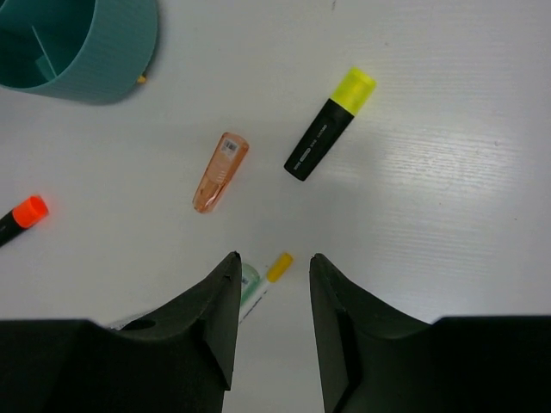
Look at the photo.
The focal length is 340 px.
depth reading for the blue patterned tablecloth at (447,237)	can't see any blue patterned tablecloth
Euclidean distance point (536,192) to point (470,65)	11.7 cm
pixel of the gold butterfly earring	not visible
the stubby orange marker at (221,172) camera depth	32.3 cm
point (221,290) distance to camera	10.0 cm
